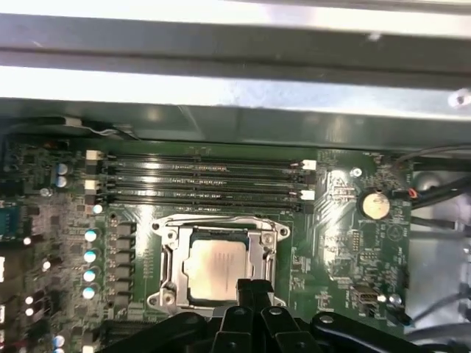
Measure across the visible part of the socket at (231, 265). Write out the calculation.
Actual size ≈ 8.4 cm
Edges: (161, 264), (275, 267)
Apparent size = √((275 - 161)² + (267 - 264)²) = 114 px
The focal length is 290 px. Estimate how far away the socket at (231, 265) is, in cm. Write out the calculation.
Distance from the camera = focal length × actual size / apparent size = 290 × 8.4 / 114 = 21.4 cm
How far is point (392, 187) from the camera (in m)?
0.22
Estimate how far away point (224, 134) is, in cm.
17.9
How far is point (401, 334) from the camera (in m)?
0.22
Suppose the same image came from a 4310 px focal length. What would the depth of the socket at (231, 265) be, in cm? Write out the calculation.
Distance from the camera = focal length × actual size / apparent size = 4310 × 8.4 / 114 = 317.6 cm
